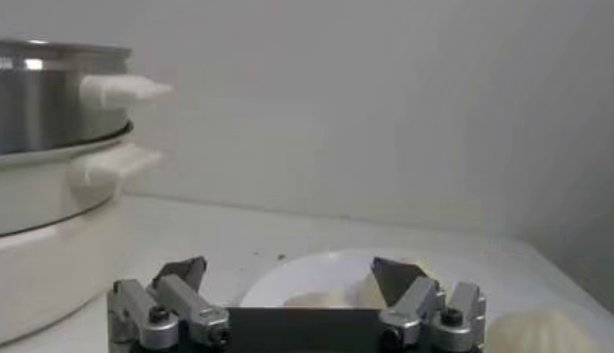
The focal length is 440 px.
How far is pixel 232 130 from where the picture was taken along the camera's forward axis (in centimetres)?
62.5

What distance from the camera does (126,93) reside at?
315 mm

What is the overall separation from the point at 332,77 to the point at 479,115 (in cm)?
19.8

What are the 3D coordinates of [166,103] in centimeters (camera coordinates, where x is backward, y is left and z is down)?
(-62.1, 20.3, -10.6)

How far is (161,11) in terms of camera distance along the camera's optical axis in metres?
0.600

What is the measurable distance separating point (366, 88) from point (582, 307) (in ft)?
1.123

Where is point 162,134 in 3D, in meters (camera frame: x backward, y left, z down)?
(-0.634, 0.214, -0.063)

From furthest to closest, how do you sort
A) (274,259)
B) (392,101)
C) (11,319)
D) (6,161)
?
(392,101) → (274,259) → (11,319) → (6,161)

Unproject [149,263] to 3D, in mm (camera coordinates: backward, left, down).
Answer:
(-463, 169, 93)

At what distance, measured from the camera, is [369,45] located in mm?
584

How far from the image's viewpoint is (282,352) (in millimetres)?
143

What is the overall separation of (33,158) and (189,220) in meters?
0.327

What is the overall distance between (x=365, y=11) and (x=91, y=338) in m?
0.483

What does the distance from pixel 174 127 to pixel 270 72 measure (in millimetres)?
161

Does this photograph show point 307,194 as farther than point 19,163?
Yes

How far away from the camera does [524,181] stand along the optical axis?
0.613 meters

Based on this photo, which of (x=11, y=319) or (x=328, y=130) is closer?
(x=11, y=319)

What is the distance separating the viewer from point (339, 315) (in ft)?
0.544

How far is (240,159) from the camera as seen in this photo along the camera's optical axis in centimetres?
63.3

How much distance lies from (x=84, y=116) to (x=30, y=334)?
0.170m

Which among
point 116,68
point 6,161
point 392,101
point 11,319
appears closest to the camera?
point 6,161

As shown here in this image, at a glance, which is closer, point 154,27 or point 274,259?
point 274,259

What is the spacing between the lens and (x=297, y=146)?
623 mm
